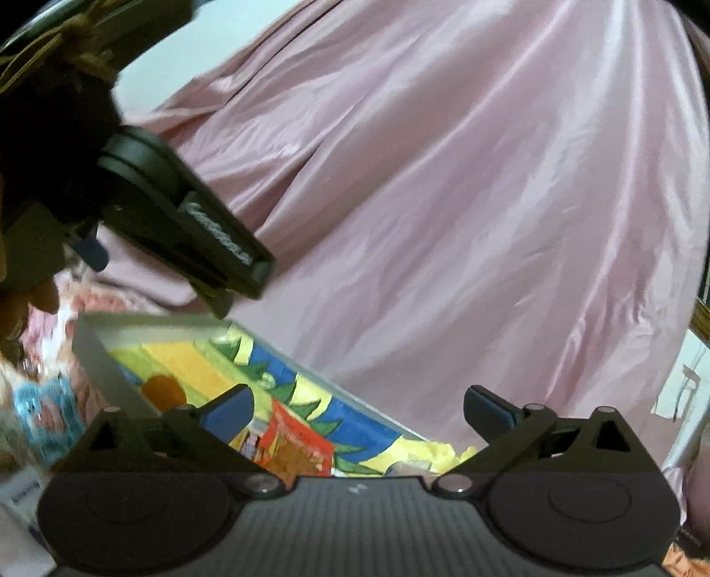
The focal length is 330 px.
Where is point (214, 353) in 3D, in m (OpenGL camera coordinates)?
(-0.176, -0.056, -0.372)

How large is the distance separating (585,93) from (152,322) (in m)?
0.796

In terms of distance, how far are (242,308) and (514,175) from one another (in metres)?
0.495

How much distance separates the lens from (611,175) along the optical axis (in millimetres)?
465

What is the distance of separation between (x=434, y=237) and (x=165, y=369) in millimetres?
412

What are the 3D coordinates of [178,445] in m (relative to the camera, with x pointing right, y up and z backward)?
(-0.046, -0.035, -0.070)

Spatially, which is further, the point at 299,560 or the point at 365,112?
the point at 365,112

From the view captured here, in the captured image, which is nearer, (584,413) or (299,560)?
(299,560)

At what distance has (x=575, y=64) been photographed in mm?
426

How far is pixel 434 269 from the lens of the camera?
47.7cm

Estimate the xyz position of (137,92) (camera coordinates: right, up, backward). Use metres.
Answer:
(-0.794, 0.771, -0.780)

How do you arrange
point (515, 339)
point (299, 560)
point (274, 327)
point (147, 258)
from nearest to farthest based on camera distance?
point (299, 560) < point (147, 258) < point (515, 339) < point (274, 327)

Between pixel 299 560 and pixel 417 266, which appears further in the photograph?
pixel 417 266

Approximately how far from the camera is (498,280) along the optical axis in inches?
17.90

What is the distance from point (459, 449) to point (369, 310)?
28.2 centimetres

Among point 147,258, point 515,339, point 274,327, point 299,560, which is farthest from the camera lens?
point 274,327

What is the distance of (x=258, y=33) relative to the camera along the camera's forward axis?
17.17 inches

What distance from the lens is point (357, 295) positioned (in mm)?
518

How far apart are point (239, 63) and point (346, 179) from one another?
31.1 centimetres

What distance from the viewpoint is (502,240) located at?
0.450 m

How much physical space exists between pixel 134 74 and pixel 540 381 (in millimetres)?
1597

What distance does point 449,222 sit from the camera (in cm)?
49.0

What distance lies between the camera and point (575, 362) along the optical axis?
495 mm
